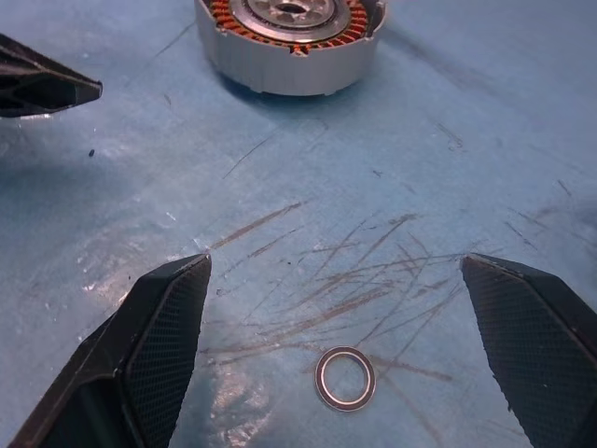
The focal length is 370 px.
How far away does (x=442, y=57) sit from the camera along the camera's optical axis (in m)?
0.223

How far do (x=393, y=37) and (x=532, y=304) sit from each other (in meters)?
0.205

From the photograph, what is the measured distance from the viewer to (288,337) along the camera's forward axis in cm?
12.7

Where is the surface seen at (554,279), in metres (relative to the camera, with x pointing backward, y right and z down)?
(-0.074, 0.053, 0.011)

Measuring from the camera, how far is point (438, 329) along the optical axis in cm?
13.5

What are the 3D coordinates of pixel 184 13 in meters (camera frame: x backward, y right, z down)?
(-0.215, -0.067, -0.127)

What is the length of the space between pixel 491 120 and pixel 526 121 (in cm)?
2.2

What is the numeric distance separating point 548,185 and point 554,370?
14.5 centimetres

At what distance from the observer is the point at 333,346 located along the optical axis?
0.418 feet

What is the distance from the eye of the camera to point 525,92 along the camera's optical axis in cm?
21.5

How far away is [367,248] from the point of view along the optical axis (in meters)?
0.149

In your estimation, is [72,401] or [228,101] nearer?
[72,401]

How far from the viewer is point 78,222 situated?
0.140 meters

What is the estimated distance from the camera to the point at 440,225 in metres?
0.159

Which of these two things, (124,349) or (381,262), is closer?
(124,349)

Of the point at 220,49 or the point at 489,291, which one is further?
the point at 220,49

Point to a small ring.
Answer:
[346, 380]

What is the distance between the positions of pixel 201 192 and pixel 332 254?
0.196ft
